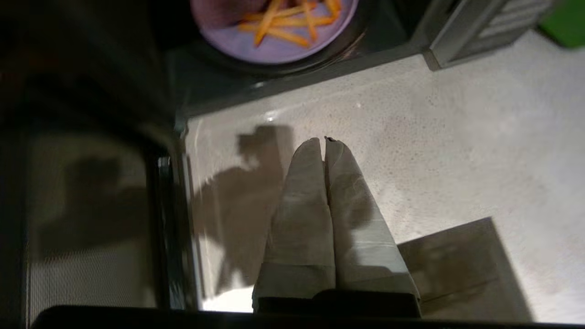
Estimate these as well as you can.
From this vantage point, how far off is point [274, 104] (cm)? 40.7
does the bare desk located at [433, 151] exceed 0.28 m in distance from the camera yes
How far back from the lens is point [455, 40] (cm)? 32.7
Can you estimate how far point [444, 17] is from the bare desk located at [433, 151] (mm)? 161
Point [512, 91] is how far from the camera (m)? 0.395
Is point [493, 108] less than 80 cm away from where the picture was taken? yes
